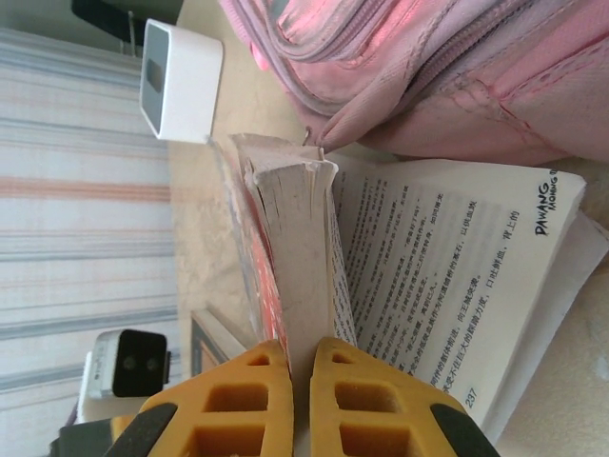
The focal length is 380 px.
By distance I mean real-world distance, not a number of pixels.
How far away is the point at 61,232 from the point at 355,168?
58.3 centimetres

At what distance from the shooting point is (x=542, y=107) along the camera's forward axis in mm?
96

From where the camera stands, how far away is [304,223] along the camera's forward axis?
80 millimetres

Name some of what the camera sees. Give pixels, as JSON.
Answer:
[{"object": "printed page", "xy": [447, 276]}]

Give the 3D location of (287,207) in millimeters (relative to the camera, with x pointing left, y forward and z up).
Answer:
(3, 77, 4)

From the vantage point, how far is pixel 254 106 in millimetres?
355

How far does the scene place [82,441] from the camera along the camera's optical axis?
0.526 feet

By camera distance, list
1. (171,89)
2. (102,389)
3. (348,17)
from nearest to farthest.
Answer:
(348,17) < (102,389) < (171,89)

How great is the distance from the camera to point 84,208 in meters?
0.631

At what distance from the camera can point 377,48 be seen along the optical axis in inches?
5.52

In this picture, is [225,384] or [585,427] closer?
[225,384]

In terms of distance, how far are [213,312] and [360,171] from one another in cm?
32.4

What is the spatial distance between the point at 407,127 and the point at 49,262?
634 millimetres

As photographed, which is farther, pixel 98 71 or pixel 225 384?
pixel 98 71

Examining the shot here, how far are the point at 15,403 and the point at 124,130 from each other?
1.525 ft

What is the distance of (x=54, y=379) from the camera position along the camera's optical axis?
555 millimetres

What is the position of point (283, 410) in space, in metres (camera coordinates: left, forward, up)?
(0.003, 0.062, -0.031)

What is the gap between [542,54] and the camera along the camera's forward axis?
9.3 cm
